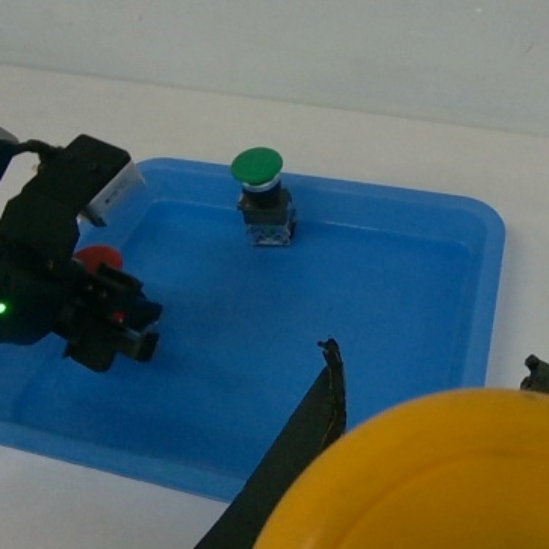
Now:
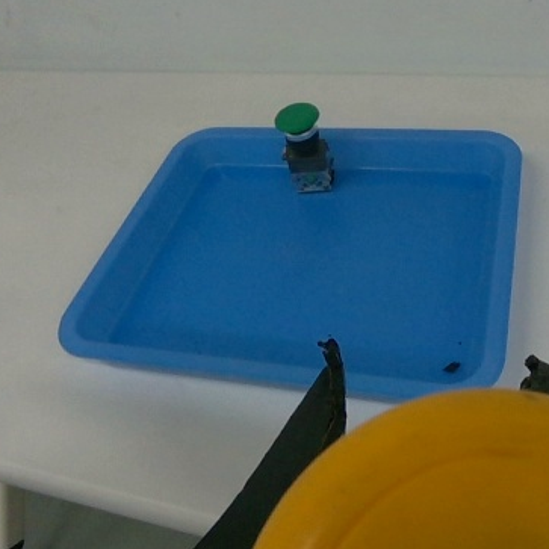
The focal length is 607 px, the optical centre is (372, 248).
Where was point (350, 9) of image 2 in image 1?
[331, 36]
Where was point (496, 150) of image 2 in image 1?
[478, 220]
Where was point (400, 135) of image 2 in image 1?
[372, 191]
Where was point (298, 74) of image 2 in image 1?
[268, 100]
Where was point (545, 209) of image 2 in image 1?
[525, 294]
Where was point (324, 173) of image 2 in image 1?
[283, 227]
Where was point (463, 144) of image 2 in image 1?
[442, 210]
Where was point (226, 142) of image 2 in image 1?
[177, 177]
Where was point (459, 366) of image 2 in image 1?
hidden
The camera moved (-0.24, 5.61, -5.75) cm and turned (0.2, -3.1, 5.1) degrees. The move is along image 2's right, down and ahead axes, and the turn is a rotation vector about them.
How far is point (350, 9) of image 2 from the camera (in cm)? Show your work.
Match in image 1: (331, 36)
Lens distortion: small
Corrected for the turn = (331, 36) rotated by (-0.2, 3.1, -5.1) degrees = (345, 42)
Parallax in y = 42 − 9 = 33 px
Pixels from centre = 42 − 248 = -206 px
Depth = (focal length × move down − pixels from centre × move ahead) / parallax = (607 × 5.61 − (-206) × (-5.75)) / 33 = (3405.27 − 1184.5) / 33 = 2220.77 / 33 = 67.3 cm
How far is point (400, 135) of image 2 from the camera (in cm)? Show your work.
Match in image 1: (372, 191)
Lens distortion: small
Corrected for the turn = (372, 191) rotated by (-0.2, 3.1, -5.1) degrees = (400, 192)
Parallax in y = 192 − 135 = 57 px
Pixels from centre = 192 − 248 = -56 px
Depth = (focal length × move down − pixels from centre × move ahead) / parallax = (607 × 5.61 − (-56) × (-5.75)) / 57 = (3405.27 − 322) / 57 = 3083.27 / 57 = 54.1 cm
